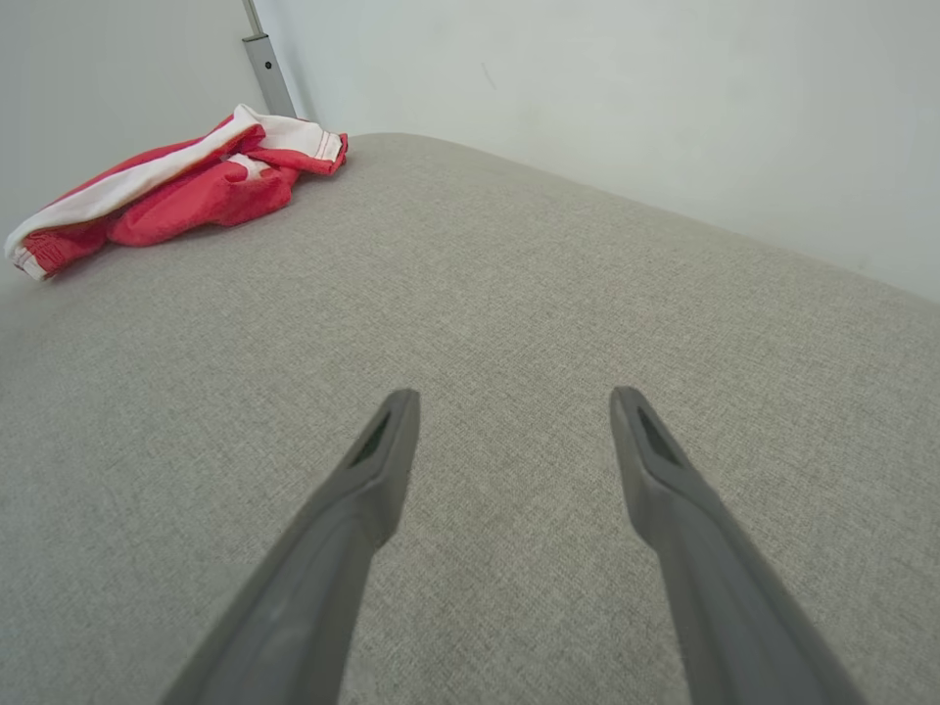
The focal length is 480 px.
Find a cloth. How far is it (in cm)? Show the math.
Pixel: (220, 177)
Edges: (25, 271), (319, 127)
Size in the image = sqrt((319 - 25)^2 + (271 - 127)^2) = 327 px
Real size ≈ 22.5 cm
Depth = focal length * real size / size in the image = 480 * 22.5 / 327 = 33.0 cm
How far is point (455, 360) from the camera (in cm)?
21.5
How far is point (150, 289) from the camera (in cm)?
28.3
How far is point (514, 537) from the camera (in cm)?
15.6
